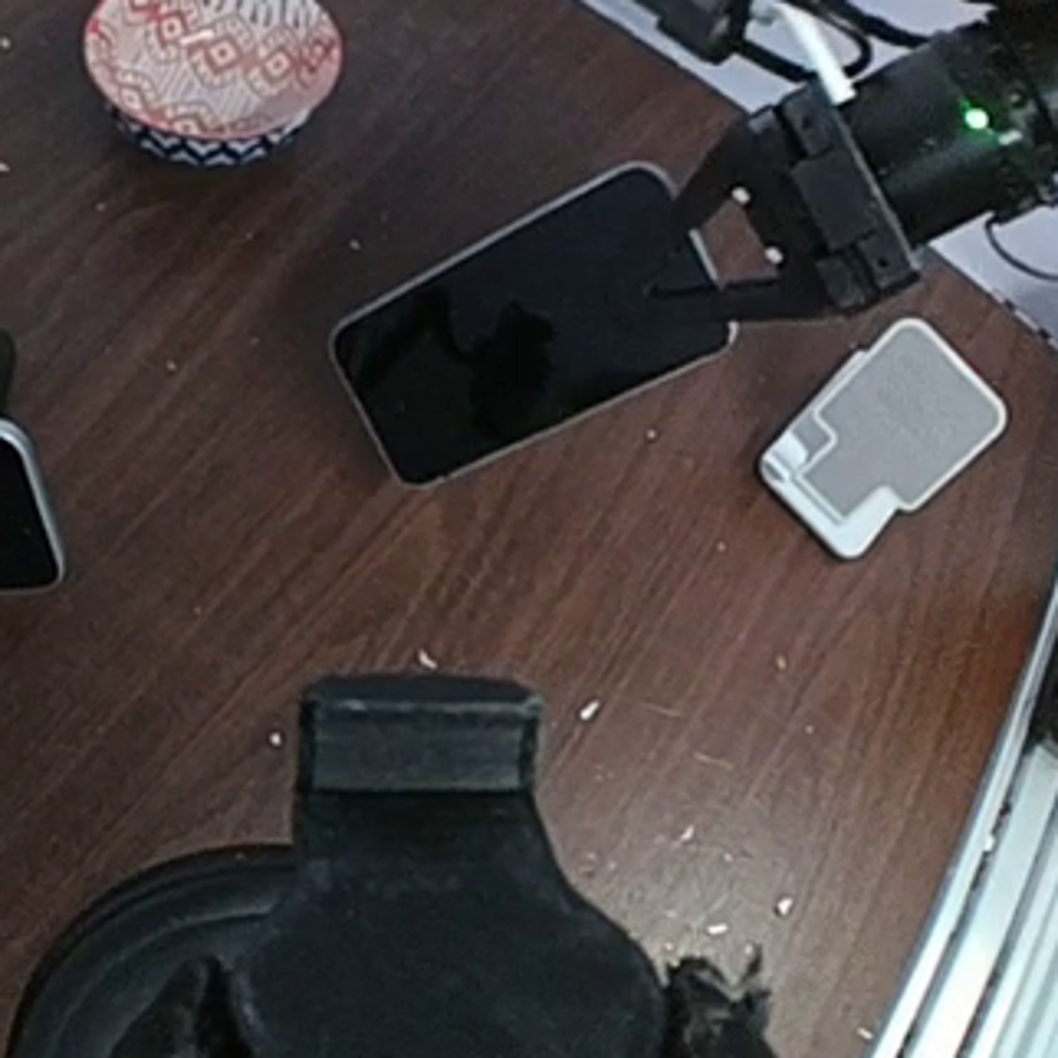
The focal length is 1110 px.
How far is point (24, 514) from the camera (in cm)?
35.0
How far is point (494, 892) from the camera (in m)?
0.092
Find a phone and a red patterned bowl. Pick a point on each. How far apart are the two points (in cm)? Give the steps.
Phone: pixel (530, 330), depth ≈ 39.4 cm
Red patterned bowl: pixel (211, 57), depth ≈ 51.9 cm
Gap across the image ≈ 20.9 cm
Depth gap = 51.9 - 39.4 = 12.5 cm
Total distance = sqrt(gap across the image^2 + depth gap^2) = sqrt(20.9^2 + 12.5^2) = 24.4 cm
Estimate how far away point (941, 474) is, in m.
0.448
